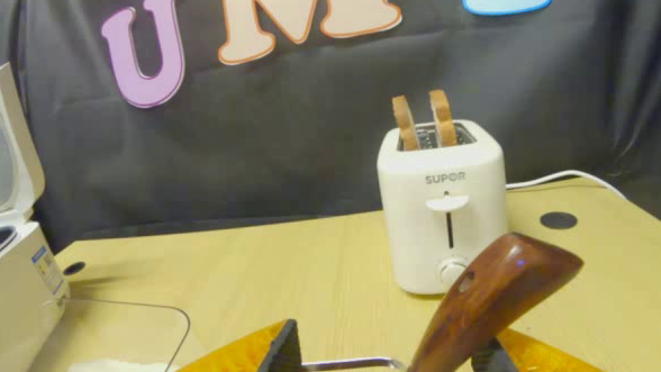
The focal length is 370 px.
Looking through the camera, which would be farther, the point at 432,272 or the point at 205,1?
the point at 205,1

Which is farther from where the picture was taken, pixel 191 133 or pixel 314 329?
pixel 191 133

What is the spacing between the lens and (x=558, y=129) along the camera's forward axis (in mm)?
540

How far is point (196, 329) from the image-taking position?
36.9 cm

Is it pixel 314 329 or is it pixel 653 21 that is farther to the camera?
pixel 653 21

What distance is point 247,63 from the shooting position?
66.6 centimetres

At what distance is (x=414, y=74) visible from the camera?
0.606 m

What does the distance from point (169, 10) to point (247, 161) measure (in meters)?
0.432

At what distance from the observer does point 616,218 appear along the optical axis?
384 mm

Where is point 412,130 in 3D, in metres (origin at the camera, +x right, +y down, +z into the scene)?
(0.087, -0.068, 0.377)

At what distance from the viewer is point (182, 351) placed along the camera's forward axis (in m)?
0.330

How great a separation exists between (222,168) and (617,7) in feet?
2.908

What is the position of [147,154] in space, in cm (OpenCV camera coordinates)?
(-43.0, -8.1, 76.2)

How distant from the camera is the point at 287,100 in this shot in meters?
0.674

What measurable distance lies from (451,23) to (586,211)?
0.431 meters

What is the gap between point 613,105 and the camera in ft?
1.620

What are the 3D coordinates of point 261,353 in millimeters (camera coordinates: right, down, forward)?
(-27, 68, 117)

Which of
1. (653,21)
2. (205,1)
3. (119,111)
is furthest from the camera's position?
(119,111)

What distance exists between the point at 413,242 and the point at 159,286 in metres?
0.393

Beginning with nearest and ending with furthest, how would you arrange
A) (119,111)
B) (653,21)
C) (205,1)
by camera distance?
(653,21) < (205,1) < (119,111)

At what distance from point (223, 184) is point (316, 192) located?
0.208 m

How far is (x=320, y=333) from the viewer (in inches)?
13.17

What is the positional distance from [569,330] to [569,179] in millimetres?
416
